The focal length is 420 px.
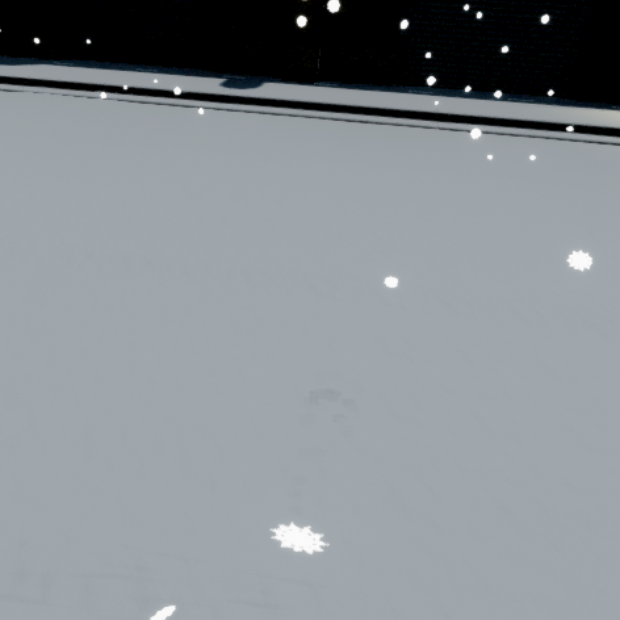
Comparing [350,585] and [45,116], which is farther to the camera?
[45,116]

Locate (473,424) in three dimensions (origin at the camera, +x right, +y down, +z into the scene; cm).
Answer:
(112, 77, 311)

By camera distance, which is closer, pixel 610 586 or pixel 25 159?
pixel 610 586

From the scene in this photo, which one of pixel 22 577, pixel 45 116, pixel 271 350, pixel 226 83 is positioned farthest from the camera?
pixel 226 83

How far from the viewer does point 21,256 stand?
161 inches

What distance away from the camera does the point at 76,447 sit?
2.62 m

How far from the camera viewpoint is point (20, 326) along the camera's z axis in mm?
3335

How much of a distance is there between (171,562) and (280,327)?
1.88 meters

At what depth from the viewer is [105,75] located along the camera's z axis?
400 inches

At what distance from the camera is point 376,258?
468cm

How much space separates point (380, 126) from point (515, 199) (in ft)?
12.6

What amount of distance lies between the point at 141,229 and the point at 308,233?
6.47 ft

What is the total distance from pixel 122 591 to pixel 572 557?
233 centimetres

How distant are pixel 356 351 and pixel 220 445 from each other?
1348 millimetres

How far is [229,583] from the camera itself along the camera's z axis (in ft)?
7.19

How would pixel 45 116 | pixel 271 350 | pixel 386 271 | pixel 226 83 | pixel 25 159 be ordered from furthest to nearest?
pixel 226 83, pixel 45 116, pixel 25 159, pixel 386 271, pixel 271 350

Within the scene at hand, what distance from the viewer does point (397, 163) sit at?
7198 mm

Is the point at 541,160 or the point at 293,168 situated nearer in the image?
the point at 293,168

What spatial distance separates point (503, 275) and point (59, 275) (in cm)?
457

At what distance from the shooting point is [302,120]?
354 inches

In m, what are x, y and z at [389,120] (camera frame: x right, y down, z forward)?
(1.76, -4.27, 9.19)

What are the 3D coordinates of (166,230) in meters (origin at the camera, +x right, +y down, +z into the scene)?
(-1.69, -0.94, 4.74)

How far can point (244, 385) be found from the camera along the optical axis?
3.13m
